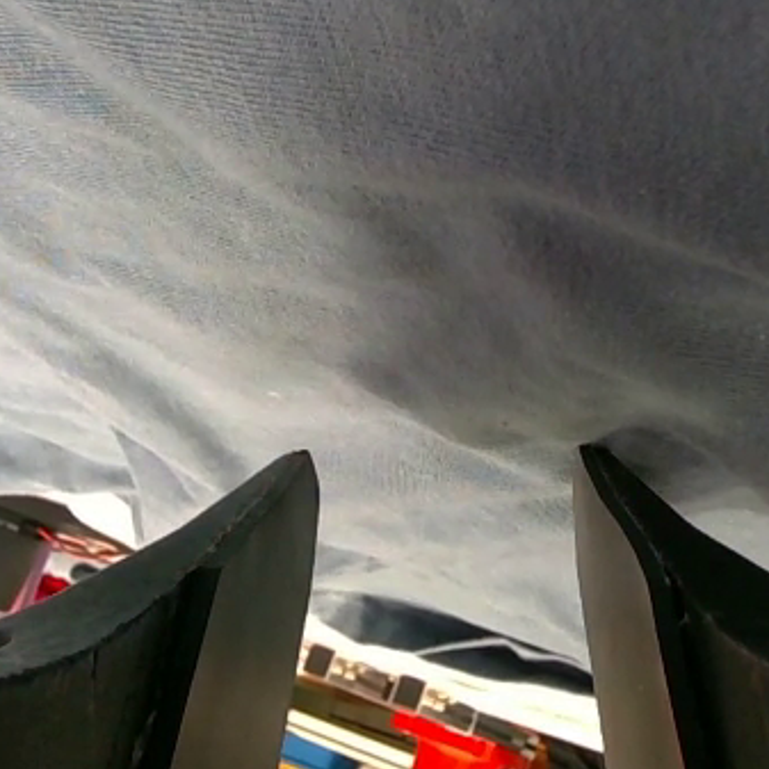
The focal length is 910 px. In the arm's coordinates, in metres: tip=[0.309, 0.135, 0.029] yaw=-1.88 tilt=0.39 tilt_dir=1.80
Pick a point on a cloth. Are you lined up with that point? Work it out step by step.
Cloth: pixel (430, 140)
Where the gripper would land: (452, 443)
Gap right in the image ≈ 0.004 m
Gap up in the image ≈ 0.083 m
Image right, in the arm's axes = (cos(yaw), sin(yaw)) = (cos(-1.88), sin(-1.88)) = (-0.304, -0.953)
Image up, in the arm's axes = (-sin(yaw), cos(yaw)) = (0.953, -0.304)
Move = gap right · image right + gap up · image up = 0.004 · (-0.304, -0.953) + 0.083 · (0.953, -0.304) = (0.078, -0.029) m
New position = tip + move = (0.309, 0.135) + (0.078, -0.029) = (0.387, 0.106) m
Distance to move = √(0.078² + (-0.029)²) = 0.083 m
Lined up (within 0.02 m)? 0.083 ≥ 0.02, so no
